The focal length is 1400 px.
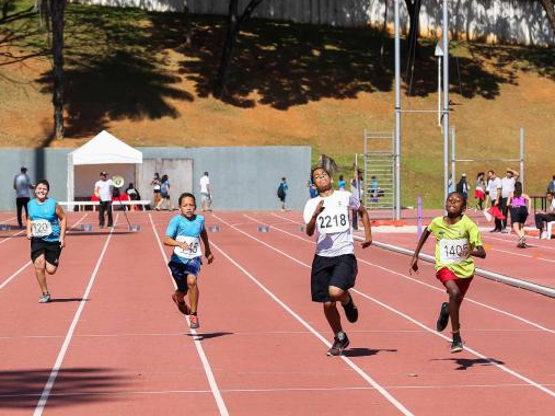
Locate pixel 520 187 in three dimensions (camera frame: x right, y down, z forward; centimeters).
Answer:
(669, -55, 3927)

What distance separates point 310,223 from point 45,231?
23.9ft

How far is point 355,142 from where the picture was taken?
235 ft

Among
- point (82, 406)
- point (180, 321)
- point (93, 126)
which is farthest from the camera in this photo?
point (93, 126)

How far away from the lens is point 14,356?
48.4 ft

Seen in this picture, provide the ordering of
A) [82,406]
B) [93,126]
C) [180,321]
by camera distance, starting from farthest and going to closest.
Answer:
1. [93,126]
2. [180,321]
3. [82,406]

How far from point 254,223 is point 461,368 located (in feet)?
120

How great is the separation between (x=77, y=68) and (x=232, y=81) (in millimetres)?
8687

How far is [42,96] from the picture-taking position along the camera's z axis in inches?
2842

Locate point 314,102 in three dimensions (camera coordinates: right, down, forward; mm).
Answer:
(2010, -5749, 76604)

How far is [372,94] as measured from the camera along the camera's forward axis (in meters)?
79.1

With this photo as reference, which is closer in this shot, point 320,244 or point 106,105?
point 320,244

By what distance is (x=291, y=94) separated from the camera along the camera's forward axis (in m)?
77.3

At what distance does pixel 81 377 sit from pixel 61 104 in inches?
2118

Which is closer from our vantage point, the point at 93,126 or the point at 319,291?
the point at 319,291

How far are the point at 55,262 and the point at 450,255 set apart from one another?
27.2 ft

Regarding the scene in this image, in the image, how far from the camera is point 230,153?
64.1 meters

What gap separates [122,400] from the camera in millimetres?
11808

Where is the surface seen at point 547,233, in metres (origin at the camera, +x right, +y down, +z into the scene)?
(7.63, 0.73, 40.26)

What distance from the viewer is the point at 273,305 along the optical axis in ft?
68.0

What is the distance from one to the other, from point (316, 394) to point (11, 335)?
5704 mm

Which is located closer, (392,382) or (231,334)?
(392,382)

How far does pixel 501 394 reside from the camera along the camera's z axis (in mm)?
12359
